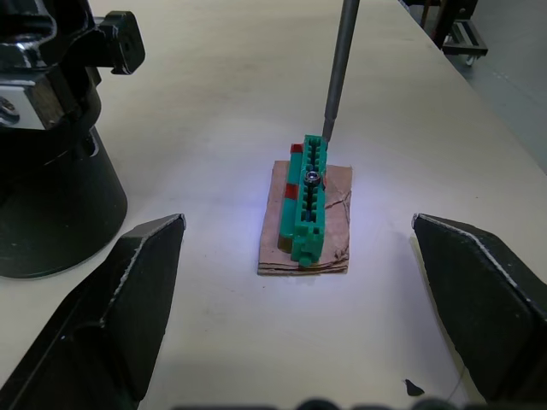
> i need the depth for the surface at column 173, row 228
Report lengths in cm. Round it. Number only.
9
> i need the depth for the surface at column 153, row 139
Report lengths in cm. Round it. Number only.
14
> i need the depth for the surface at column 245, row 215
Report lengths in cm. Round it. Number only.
11
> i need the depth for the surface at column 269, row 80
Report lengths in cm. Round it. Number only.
17
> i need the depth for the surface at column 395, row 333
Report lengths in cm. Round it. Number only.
9
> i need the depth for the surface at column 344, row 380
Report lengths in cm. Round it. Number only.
8
